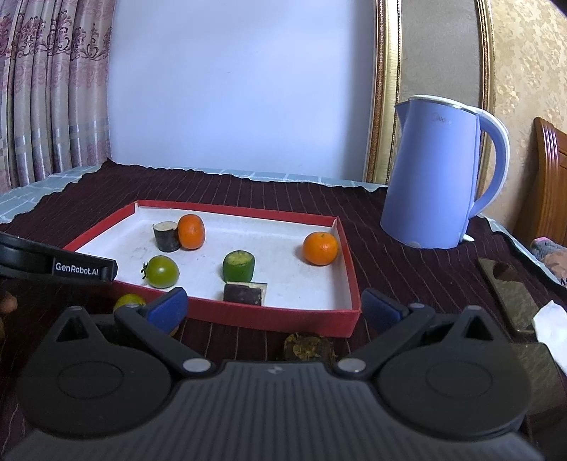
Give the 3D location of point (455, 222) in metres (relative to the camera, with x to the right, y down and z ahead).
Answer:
(0.277, -0.004, 0.337)

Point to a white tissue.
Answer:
[553,328]

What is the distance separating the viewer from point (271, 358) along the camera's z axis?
183 millimetres

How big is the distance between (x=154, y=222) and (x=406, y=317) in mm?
382

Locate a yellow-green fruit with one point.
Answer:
(129, 301)

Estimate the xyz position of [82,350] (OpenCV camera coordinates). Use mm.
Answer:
(-52, 34, 51)

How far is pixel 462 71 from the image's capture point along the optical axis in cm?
54.9

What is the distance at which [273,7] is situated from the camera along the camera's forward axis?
0.71 m

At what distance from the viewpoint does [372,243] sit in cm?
36.2

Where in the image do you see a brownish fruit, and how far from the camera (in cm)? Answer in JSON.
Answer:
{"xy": [309, 346], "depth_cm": 17.3}

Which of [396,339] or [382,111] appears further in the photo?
[382,111]

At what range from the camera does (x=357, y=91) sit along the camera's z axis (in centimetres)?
76.7

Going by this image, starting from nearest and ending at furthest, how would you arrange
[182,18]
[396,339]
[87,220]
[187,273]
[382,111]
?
[396,339] < [187,273] < [87,220] < [382,111] < [182,18]

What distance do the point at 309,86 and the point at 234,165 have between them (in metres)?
0.41

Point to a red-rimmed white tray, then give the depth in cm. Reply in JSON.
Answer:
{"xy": [346, 248], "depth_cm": 28.5}

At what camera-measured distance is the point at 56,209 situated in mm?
411

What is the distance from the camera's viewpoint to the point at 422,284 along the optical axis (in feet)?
0.90

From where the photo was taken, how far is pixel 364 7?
2.067ft

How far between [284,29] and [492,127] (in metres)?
0.77

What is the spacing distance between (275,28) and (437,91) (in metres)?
0.58

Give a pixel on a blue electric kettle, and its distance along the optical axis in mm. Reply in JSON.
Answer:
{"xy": [434, 174], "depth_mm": 323}

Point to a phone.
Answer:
(509,293)

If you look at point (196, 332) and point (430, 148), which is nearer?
point (196, 332)
